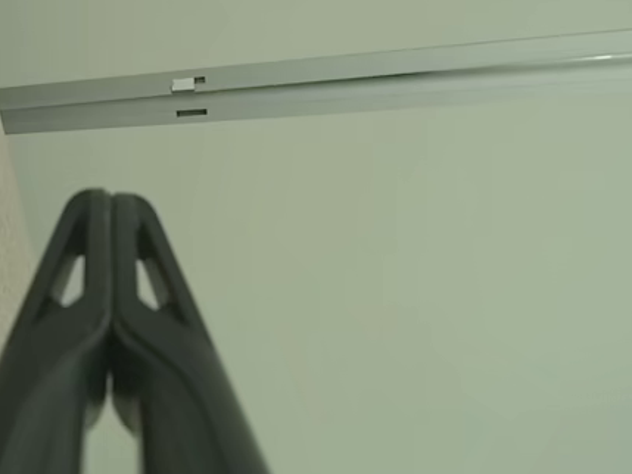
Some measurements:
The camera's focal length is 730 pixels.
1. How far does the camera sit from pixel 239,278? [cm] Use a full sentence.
The depth of pixel 239,278 is 89.7 centimeters.
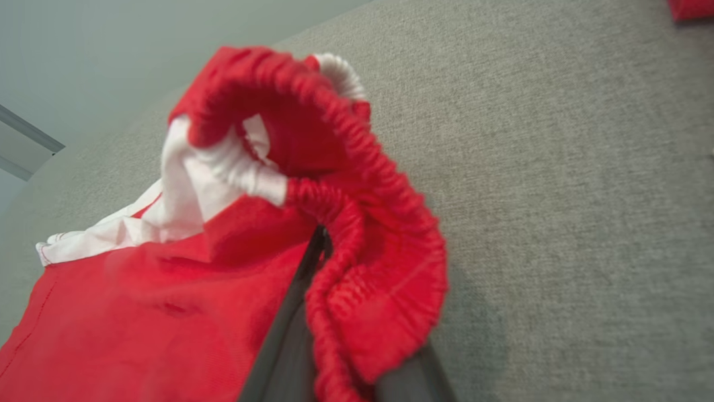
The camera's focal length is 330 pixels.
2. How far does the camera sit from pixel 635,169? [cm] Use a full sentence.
The depth of pixel 635,169 is 11.3 centimeters.
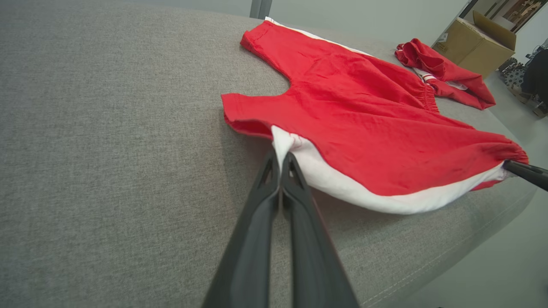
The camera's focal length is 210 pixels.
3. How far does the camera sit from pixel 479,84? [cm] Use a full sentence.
The depth of pixel 479,84 is 38.6 centimeters.
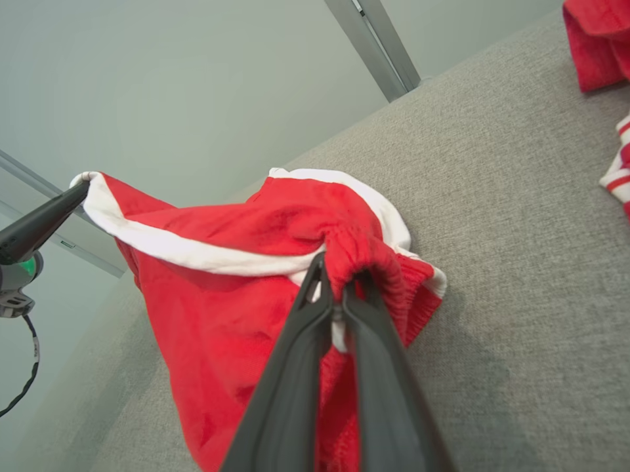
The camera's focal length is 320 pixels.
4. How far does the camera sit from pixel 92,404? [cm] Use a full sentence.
The depth of pixel 92,404 is 34.0 centimeters.
